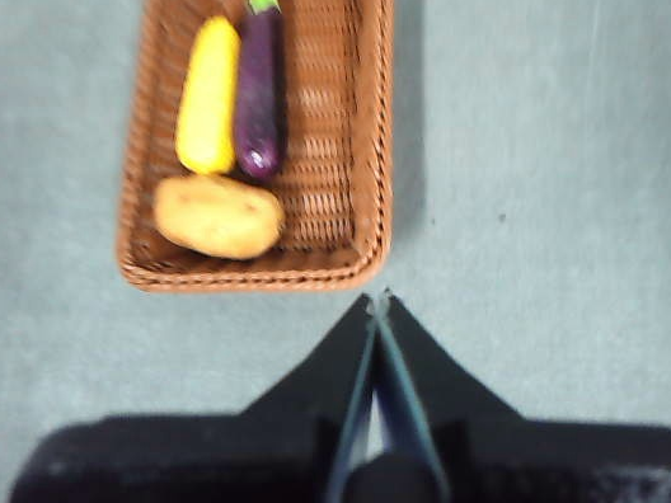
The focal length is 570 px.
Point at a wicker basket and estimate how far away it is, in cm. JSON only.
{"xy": [318, 103], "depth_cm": 46.7}
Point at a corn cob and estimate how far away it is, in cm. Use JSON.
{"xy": [207, 93], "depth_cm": 42.9}
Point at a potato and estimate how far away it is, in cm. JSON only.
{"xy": [217, 216], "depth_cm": 38.8}
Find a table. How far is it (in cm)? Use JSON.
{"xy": [577, 146], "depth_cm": 44.2}
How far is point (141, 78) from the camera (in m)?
0.424
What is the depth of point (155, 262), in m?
0.403
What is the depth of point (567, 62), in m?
0.459
